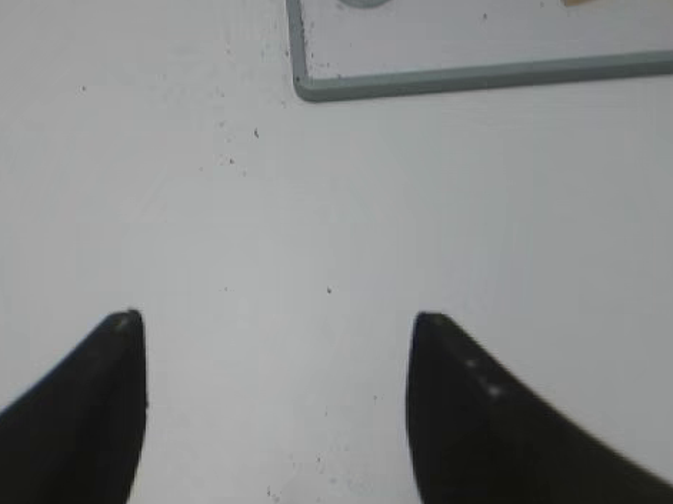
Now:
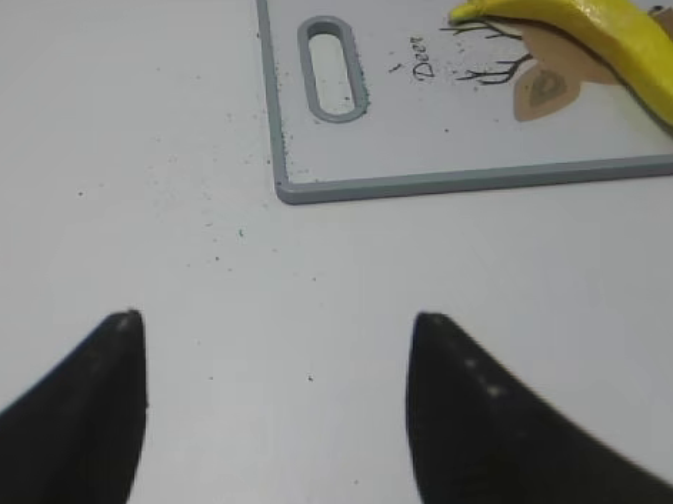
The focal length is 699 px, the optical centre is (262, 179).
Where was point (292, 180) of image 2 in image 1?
[312, 75]
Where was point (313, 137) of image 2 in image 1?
[336, 25]
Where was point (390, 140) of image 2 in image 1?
[422, 28]
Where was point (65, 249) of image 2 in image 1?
[69, 150]
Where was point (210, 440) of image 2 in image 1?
[227, 352]
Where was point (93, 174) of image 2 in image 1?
[96, 67]
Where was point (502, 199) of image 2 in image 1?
[542, 95]
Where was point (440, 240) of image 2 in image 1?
[472, 142]
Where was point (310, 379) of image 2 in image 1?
[330, 290]
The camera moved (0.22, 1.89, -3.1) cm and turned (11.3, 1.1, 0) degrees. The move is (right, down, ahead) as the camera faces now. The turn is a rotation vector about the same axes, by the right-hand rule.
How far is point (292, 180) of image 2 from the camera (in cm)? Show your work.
Match in image 1: (312, 75)
Lens distortion: small
With the camera's turn undone = (312, 75) rotated by (-11.3, -1.1, 0) degrees = (298, 214)
Shift in y = 214 - 180 = 34 px
Pixels from centre = 214 - 179 = 35 px
Depth = (focal length * move down - pixels from centre * move ahead) / shift = (699 * 1.89 - 35 * (-3.1)) / 34 = (1321.11 - (-108.5)) / 34 = 1429.61 / 34 = 42.0 cm
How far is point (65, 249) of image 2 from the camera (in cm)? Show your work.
Match in image 1: (69, 150)
Lens distortion: small
With the camera's turn undone = (69, 150) rotated by (-11.3, -1.1, 0) degrees = (52, 289)
Shift in y = 289 - 249 = 40 px
Pixels from centre = 289 - 179 = 110 px
Depth = (focal length * move down - pixels from centre * move ahead) / shift = (699 * 1.89 - 110 * (-3.1)) / 40 = (1321.11 - (-341)) / 40 = 1662.11 / 40 = 41.6 cm
